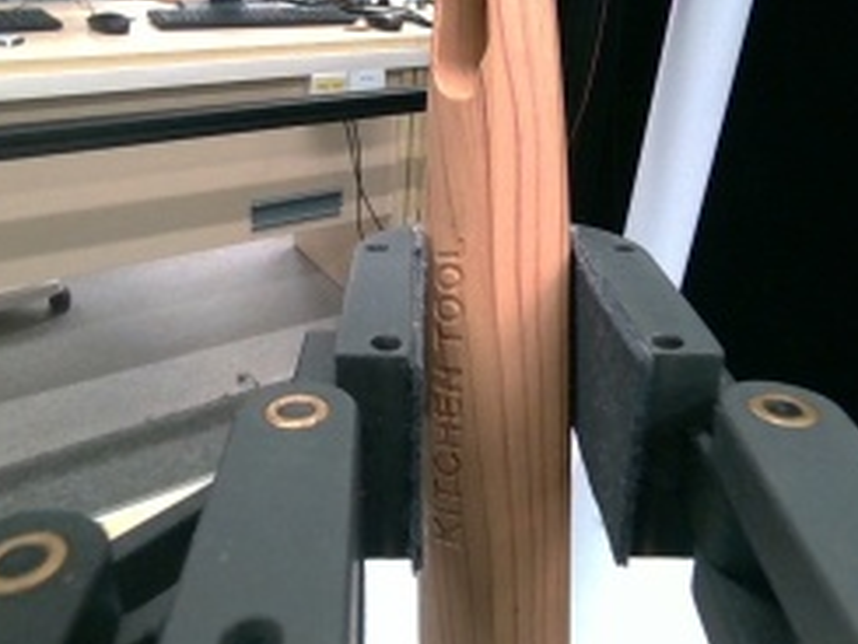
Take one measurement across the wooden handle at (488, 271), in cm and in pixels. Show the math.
Real size ~ 1.7 cm
Edges: (429, 271), (569, 271)
Size in the image = 569 - 429 = 140 px
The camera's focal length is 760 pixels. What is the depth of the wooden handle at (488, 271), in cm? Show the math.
Depth = focal length * real size / size in the image = 760 * 1.7 / 140 = 9.2 cm
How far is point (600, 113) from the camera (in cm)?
155.9
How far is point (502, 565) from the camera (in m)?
0.097
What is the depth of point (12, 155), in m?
0.965
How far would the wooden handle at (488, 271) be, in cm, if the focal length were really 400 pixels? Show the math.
Depth = focal length * real size / size in the image = 400 * 1.7 / 140 = 4.9 cm
